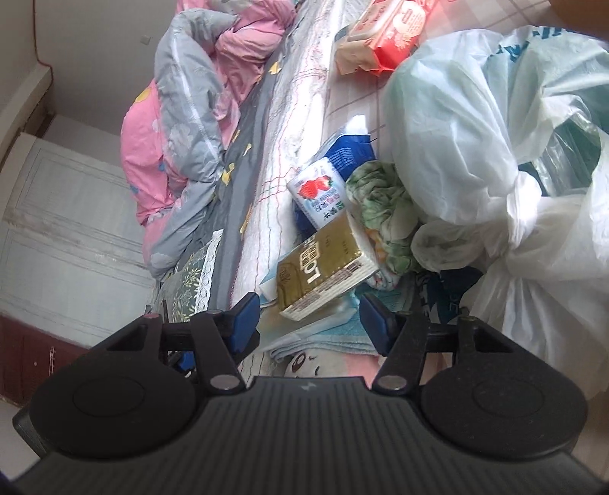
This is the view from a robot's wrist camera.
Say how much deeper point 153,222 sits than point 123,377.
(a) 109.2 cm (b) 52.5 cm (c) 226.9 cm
(a)
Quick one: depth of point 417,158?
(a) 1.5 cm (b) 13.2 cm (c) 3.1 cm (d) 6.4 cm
(b)
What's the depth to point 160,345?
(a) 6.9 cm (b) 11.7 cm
(a)
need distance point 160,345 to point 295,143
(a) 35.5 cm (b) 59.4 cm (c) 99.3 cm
(a)
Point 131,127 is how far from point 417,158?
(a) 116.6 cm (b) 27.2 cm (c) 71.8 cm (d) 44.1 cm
(a)
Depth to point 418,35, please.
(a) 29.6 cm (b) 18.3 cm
(a)
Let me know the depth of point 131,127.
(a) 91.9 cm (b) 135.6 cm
(a)
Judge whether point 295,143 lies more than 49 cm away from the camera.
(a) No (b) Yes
(a)
